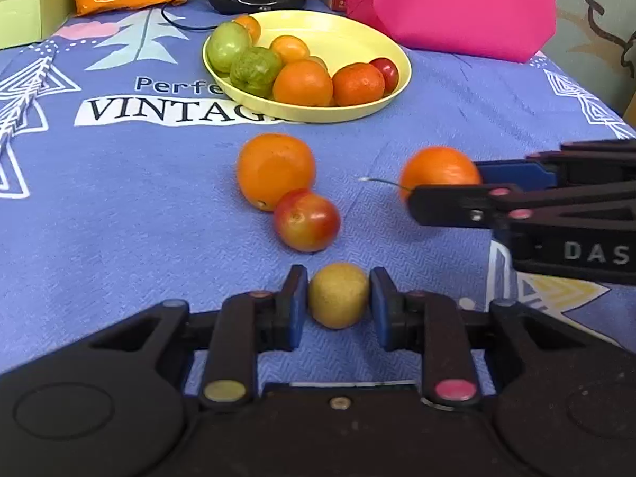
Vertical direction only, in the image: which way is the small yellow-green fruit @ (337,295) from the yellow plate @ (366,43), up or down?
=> down
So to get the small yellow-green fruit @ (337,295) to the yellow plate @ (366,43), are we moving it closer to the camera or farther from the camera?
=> farther
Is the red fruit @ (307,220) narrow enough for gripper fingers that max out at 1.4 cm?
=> no
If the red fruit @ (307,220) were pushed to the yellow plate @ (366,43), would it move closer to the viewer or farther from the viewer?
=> farther
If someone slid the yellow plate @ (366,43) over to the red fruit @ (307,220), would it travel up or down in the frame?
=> down
